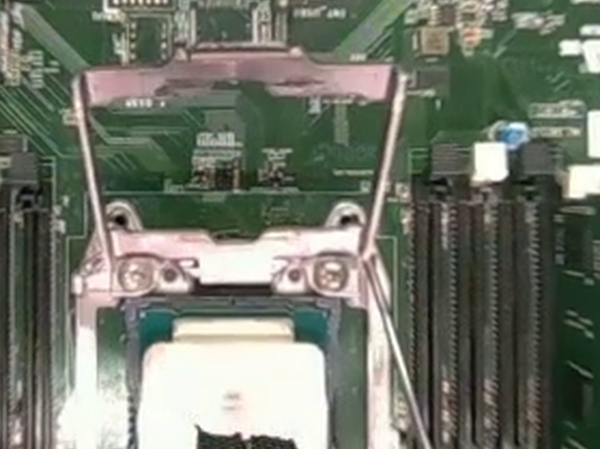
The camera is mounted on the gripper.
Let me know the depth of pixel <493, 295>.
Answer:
Approx. 21.8 cm
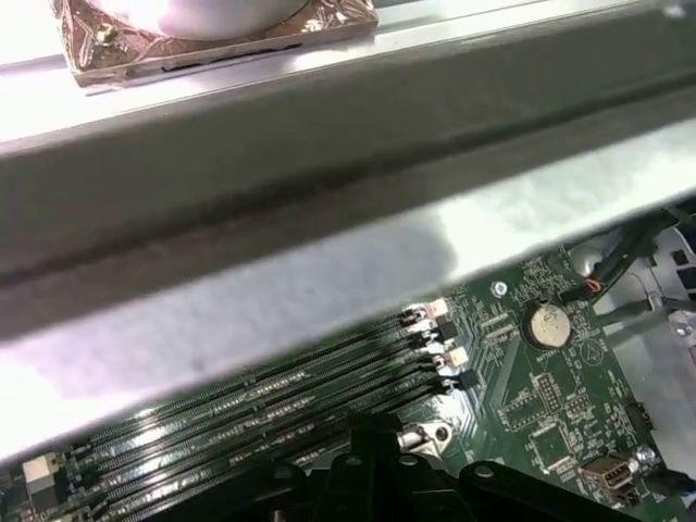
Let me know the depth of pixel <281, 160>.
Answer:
Approx. 3.2 cm
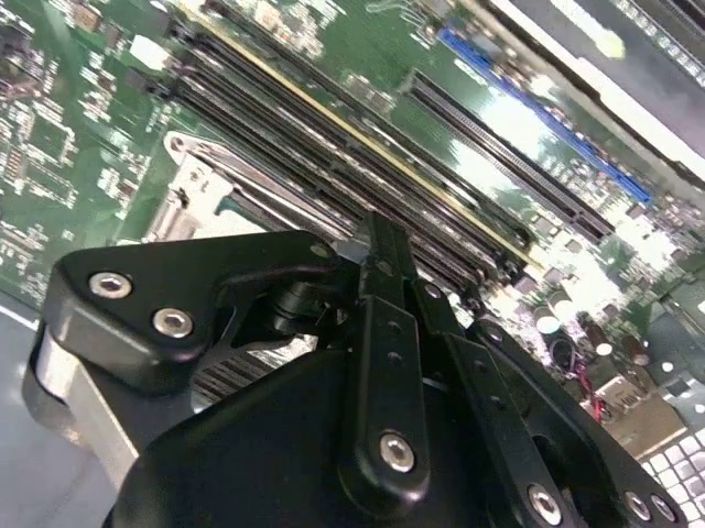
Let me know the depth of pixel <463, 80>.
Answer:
Approx. 14.6 cm
